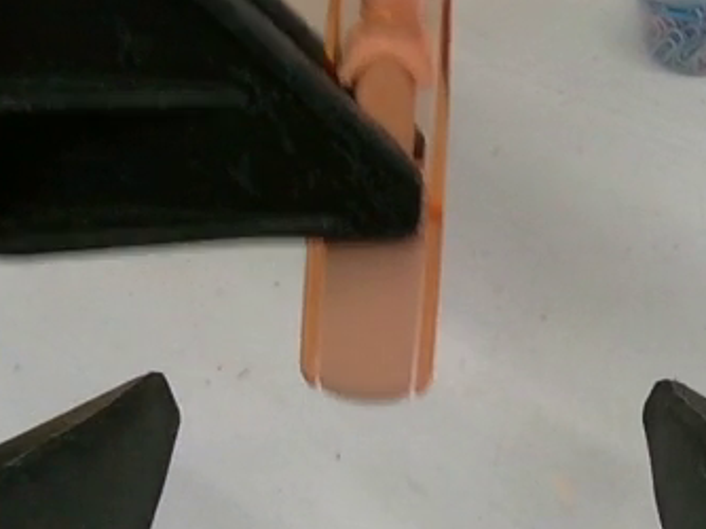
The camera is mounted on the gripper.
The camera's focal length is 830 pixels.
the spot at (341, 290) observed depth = 15.4 cm
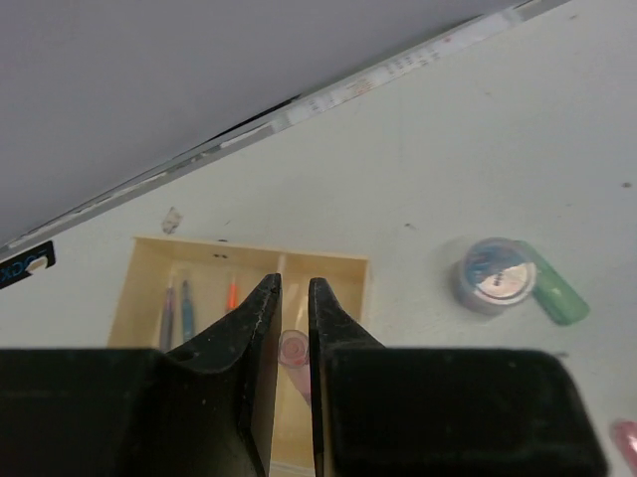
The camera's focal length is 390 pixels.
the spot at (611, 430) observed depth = 31.5 cm
